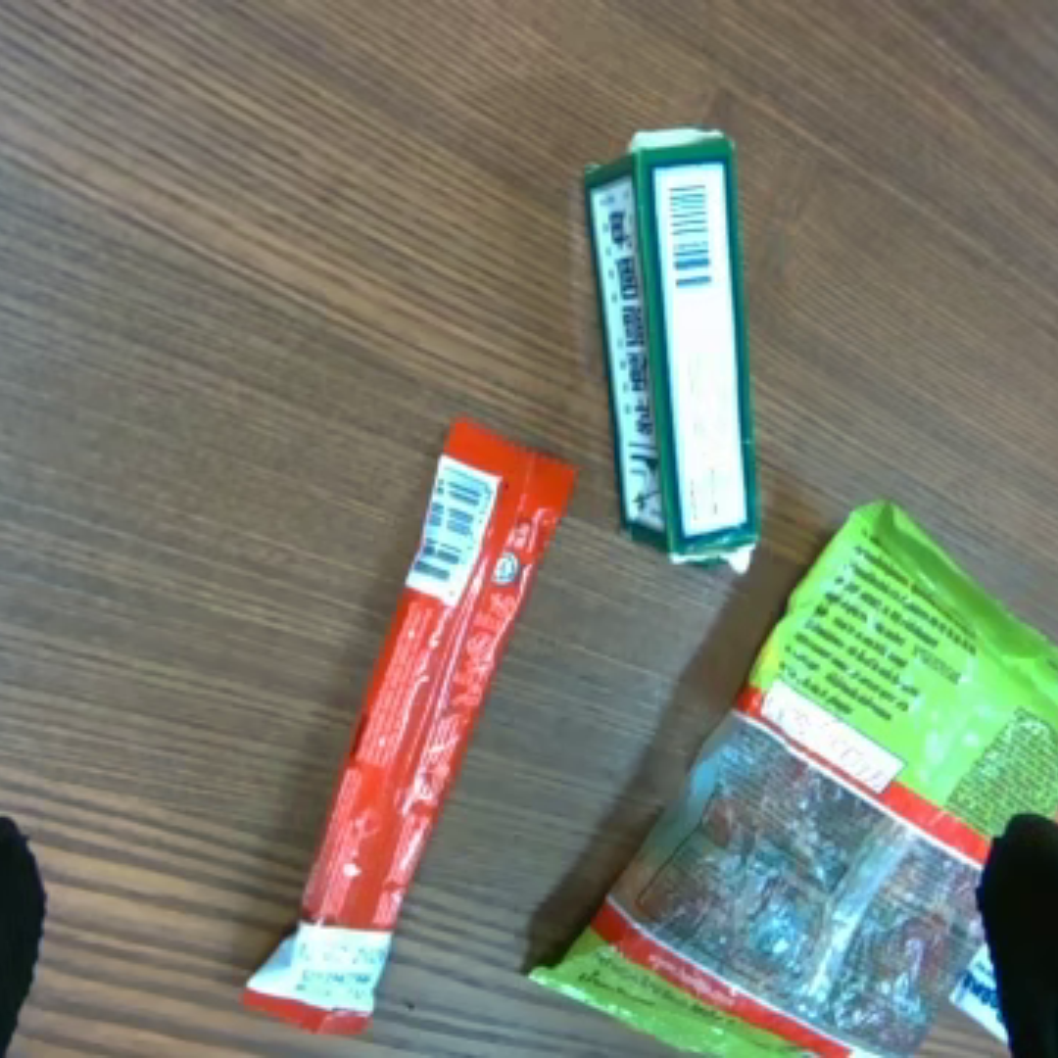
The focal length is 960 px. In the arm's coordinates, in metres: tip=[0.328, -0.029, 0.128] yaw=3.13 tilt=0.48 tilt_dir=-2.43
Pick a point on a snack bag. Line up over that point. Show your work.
Snack bag: pixel (504, 486)
Where the gripper would land: (298, 589)
Offset right in the image ≈ 0.050 m
Offset up in the image ≈ 0.025 m
Image right, in the arm's axes = (cos(yaw), sin(yaw)) = (cos(3.13), sin(3.13)) = (-1.000, 0.012)
Image up, in the arm's axes = (-sin(yaw), cos(yaw)) = (-0.012, -1.000)
Move = offset right * image right + offset up * image up = 0.050 * (-1.000, 0.012) + 0.025 * (-0.012, -1.000) = (-0.050, -0.024) m
Goal = tip + move = (0.328, -0.029) + (-0.050, -0.024) = (0.278, -0.053) m
Distance to move = sqrt((-0.050)^2 + (-0.024)^2) = 0.055 m
Lined up to begin with (within 0.02 m)? 0.055 >= 0.02, so no
